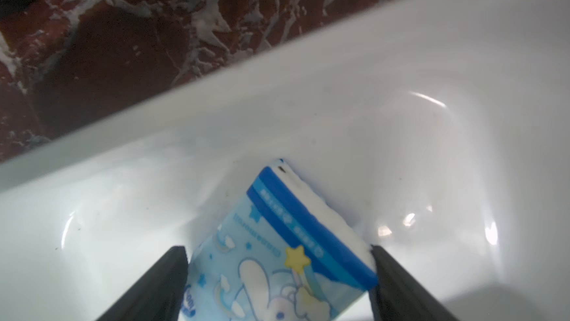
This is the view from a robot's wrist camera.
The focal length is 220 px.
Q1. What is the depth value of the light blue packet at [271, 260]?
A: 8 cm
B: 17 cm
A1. A

